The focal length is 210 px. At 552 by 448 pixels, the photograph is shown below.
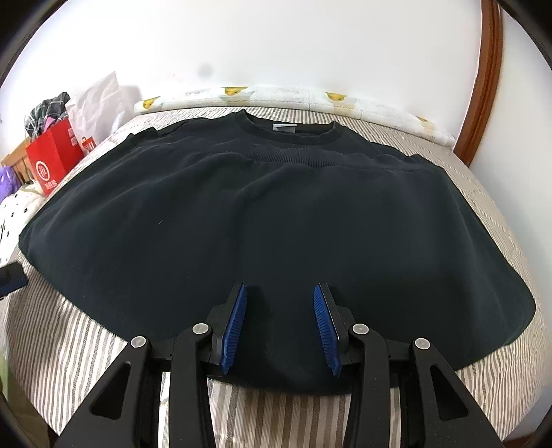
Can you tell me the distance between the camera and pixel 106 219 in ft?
0.496

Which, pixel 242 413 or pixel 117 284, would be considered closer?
pixel 242 413

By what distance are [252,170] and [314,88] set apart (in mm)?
389

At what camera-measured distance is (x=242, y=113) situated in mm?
314

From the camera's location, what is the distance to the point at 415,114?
0.439 m

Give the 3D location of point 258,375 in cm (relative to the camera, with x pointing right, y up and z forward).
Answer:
(-1.2, -7.8, 10.0)

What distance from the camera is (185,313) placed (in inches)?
4.59

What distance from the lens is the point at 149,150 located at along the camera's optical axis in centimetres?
22.9

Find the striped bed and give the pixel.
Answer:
[76,345]

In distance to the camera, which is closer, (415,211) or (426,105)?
(415,211)

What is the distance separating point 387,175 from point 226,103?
16.10 inches

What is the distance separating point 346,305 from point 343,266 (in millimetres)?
28

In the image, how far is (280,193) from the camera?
0.187 meters

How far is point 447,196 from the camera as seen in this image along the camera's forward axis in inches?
7.58

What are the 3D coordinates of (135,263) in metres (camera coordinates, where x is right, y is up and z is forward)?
(-0.109, -0.021, 0.135)

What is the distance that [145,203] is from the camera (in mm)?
168

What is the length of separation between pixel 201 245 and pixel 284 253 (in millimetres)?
61

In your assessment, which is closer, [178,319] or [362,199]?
[178,319]

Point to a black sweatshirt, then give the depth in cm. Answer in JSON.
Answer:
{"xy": [276, 214], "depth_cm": 17.3}
